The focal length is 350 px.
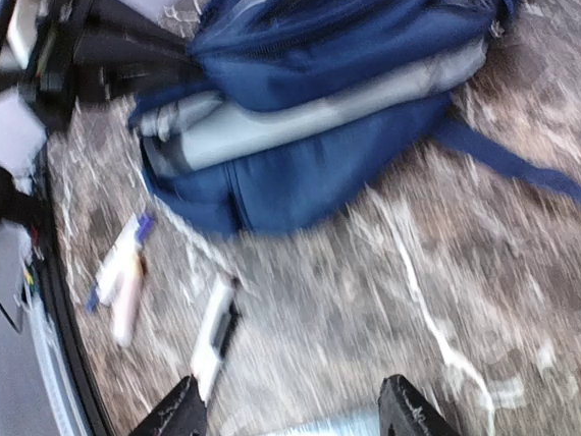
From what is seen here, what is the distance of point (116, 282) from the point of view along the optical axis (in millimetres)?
353

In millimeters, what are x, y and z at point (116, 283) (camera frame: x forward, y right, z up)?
(353, -194, -74)

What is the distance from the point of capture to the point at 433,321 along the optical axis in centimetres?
21.5

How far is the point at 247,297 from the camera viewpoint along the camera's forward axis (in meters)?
0.282

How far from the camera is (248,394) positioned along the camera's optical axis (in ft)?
0.836

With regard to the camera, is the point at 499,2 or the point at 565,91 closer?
the point at 499,2

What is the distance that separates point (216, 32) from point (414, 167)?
17.0cm

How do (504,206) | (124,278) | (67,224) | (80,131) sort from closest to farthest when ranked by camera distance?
(504,206) < (124,278) < (67,224) < (80,131)

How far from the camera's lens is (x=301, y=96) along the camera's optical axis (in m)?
0.182

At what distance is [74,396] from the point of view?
0.343 m

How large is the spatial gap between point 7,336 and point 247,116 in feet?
1.995

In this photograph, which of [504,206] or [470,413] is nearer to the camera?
[470,413]

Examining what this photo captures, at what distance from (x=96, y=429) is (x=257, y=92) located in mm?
404

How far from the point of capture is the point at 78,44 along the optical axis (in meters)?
0.146

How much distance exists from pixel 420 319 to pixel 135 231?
0.301 meters

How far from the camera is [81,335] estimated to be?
367 millimetres

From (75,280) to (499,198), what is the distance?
481 millimetres

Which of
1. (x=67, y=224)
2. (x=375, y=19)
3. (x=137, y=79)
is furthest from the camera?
(x=67, y=224)

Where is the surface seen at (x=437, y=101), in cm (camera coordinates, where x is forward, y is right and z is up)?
(21.9, 10.2, 8.1)

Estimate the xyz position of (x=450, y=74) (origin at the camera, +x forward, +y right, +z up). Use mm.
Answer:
(197, 103, 92)

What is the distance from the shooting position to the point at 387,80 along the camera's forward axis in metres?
0.193

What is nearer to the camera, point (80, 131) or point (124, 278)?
point (124, 278)

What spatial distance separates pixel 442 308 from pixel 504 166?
0.112 m
